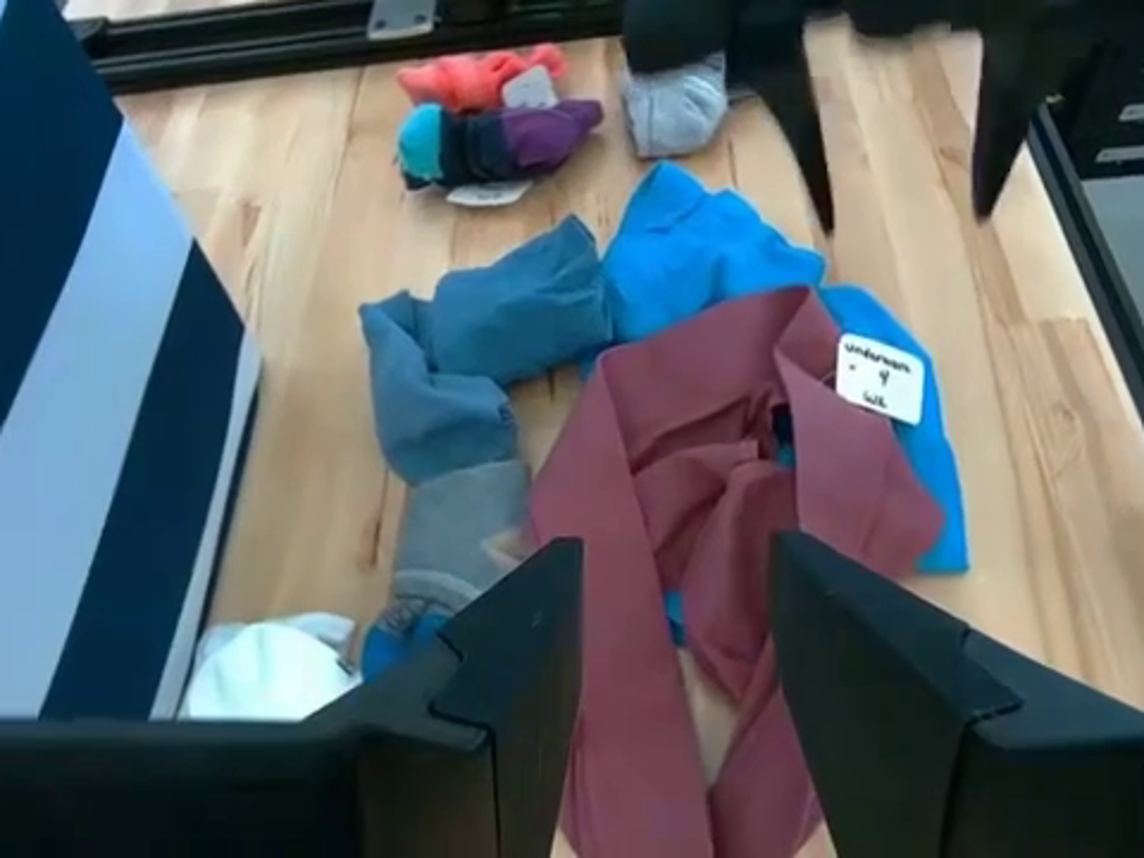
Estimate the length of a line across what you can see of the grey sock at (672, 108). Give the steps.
Actual size ≈ 6.6 cm
Endpoints: (628, 116), (727, 100)
Apparent size = √((727 - 628)² + (116 - 100)²) = 100 px
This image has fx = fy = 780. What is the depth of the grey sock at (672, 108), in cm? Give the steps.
Depth = focal length · actual size / apparent size = 780 · 6.6 / 100 = 51.5 cm
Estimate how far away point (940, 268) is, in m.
0.438
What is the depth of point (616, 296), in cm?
41.0
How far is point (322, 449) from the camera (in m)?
0.430
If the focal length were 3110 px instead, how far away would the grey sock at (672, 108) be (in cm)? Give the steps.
Depth = focal length · actual size / apparent size = 3110 · 6.6 / 100 = 205.3 cm
